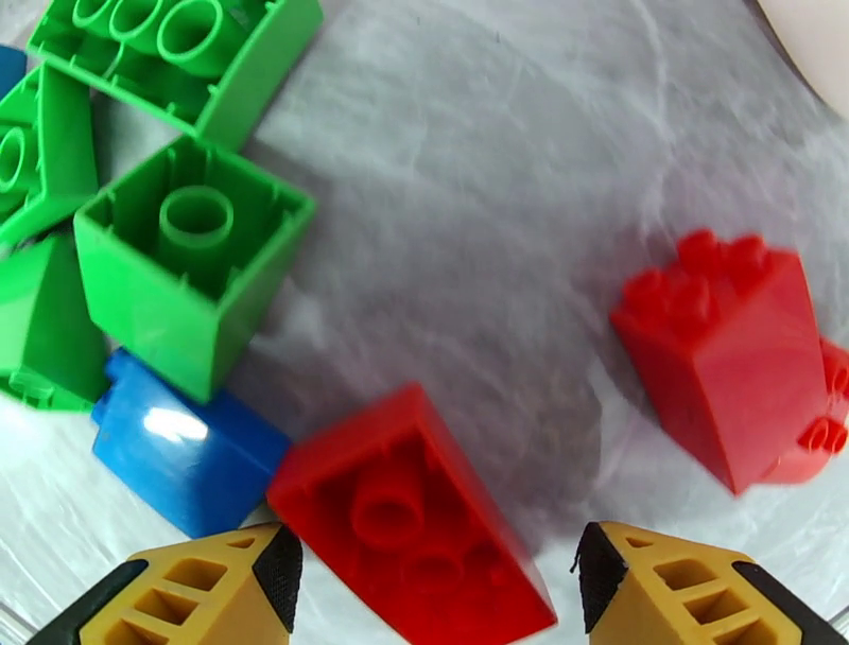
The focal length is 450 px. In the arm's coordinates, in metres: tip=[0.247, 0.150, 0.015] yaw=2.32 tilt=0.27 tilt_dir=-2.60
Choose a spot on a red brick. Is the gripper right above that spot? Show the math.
Red brick: pixel (415, 525)
Going straight down, the gripper lands at: (445, 547)
Gap right in the picture ~ -0.006 m
Gap up in the picture ~ 0.017 m
Picture right, in the arm's axes = (cos(yaw), sin(yaw)) = (cos(2.32), sin(2.32)) = (-0.681, 0.732)
Picture up, in the arm's axes = (-sin(yaw), cos(yaw)) = (-0.732, -0.681)
Move = gap right * picture right + gap up * picture up = -0.006 * (-0.681, 0.732) + 0.017 * (-0.732, -0.681) = (-0.008, -0.016) m
Goal = tip + move = (0.247, 0.150) + (-0.008, -0.016) = (0.239, 0.134) m
Length of the move = sqrt((-0.008)**2 + (-0.016)**2) = 0.018 m
Lined up (within 0.02 m)? 0.018 < 0.02, so yes
